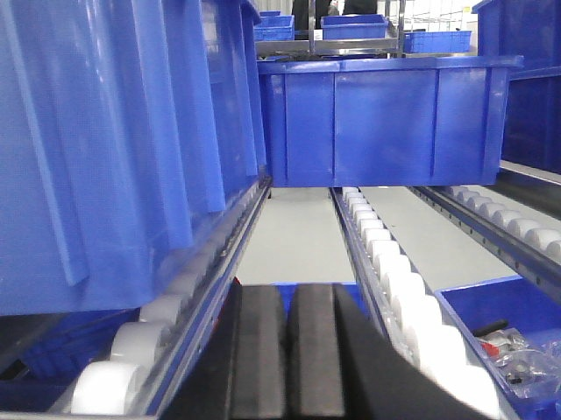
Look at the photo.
**Question:** From the camera's point of view, is point (392,292) more than 50 centimeters away?
**Answer:** No.

**Question:** What's the depth of the roller tracks seen at (394,272) in this frame?
**Answer:** 34.3 centimeters.

**Question:** Which has the larger distance to the camera, point (211,353) or the blue bin seen at (106,149)?
**Answer:** The blue bin seen at (106,149).

**Question:** How far is the roller tracks seen at (394,272) to point (464,384)?
**Answer:** 13.0 centimeters.

**Question:** Nearer to camera: point (535,143), or point (75,246)?
**Answer:** Point (75,246).

**Question:** Looking at this photo, what's the depth of point (464,384)?
**Answer:** 21.7 centimeters.

**Question:** distance camera point (495,33)
**Answer:** 86.5 centimeters.

**Question:** Work out how far point (535,143) is from the blue bin seen at (106,149).
**Answer:** 76.0 centimeters.

